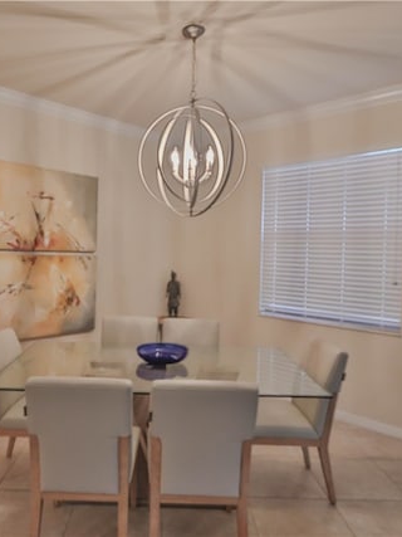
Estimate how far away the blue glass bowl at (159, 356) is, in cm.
254.9
